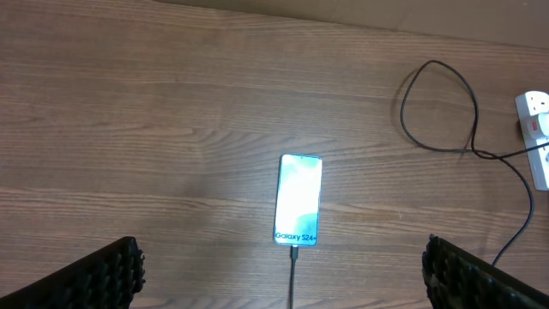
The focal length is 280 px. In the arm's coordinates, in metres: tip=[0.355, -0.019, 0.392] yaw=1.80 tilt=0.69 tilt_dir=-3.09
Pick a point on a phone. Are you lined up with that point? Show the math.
Phone: at (298, 196)
Going straight down, the gripper lands at: (239, 225)
Gap right in the picture ≈ 0.101 m
Gap up in the picture ≈ 0.049 m
Picture right, in the arm's axes = (cos(yaw), sin(yaw)) = (cos(1.80), sin(1.80)) = (-0.227, 0.974)
Picture up, in the arm's axes = (-sin(yaw), cos(yaw)) = (-0.974, -0.227)
Move = gap right * picture right + gap up * picture up = 0.101 * (-0.227, 0.974) + 0.049 * (-0.974, -0.227) = (-0.071, 0.087) m
Goal = tip + move = (0.355, -0.019) + (-0.071, 0.087) = (0.284, 0.068) m
Length of the move = sqrt((-0.071)^2 + 0.087^2) = 0.112 m
Lined up (within 0.02 m)? 0.112 >= 0.02, so no
